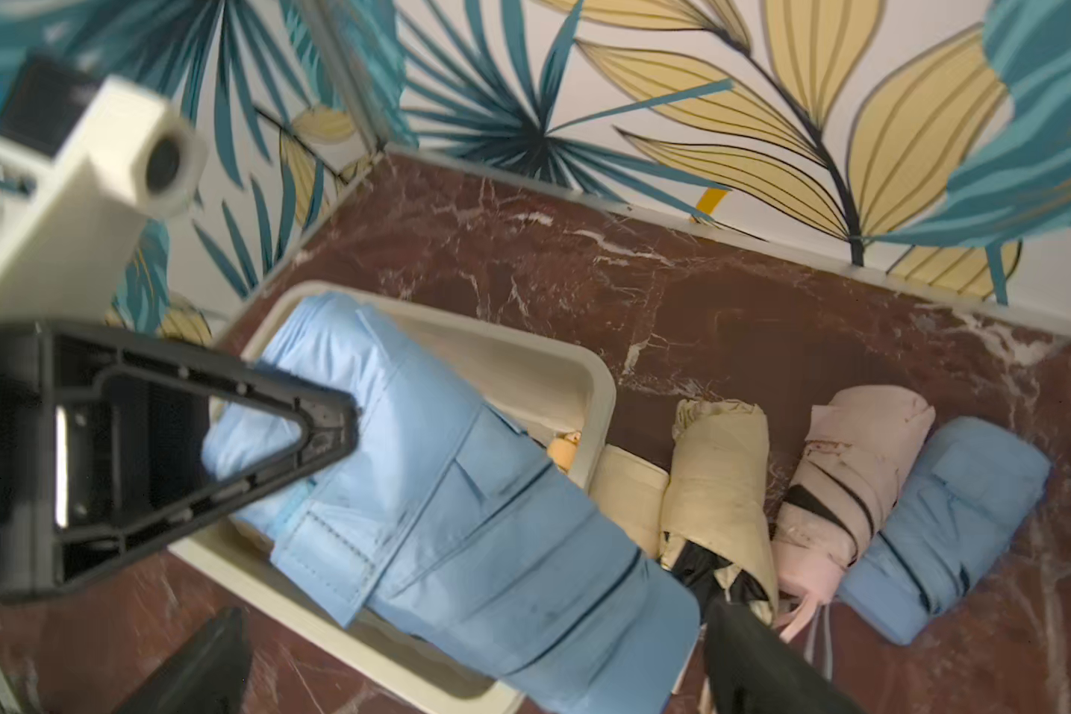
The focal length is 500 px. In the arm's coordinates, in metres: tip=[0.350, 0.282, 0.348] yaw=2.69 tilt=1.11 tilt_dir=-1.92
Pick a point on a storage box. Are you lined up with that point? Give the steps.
Storage box: at (545, 379)
Going straight down, the gripper lands at: (529, 670)
Offset right in the image ≈ 0.002 m
Offset up in the image ≈ 0.186 m
Image right, in the arm's axes = (cos(yaw), sin(yaw)) = (cos(2.69), sin(2.69)) = (-0.900, 0.436)
Image up, in the arm's axes = (-sin(yaw), cos(yaw)) = (-0.436, -0.900)
Move = offset right × image right + offset up × image up = 0.002 × (-0.900, 0.436) + 0.186 × (-0.436, -0.900) = (-0.083, -0.167) m
Goal = tip + move = (0.350, 0.282) + (-0.083, -0.167) = (0.267, 0.115) m
Distance to move = √((-0.083)² + (-0.167)²) = 0.186 m
Lined up (within 0.02 m)? 0.186 ≥ 0.02, so no
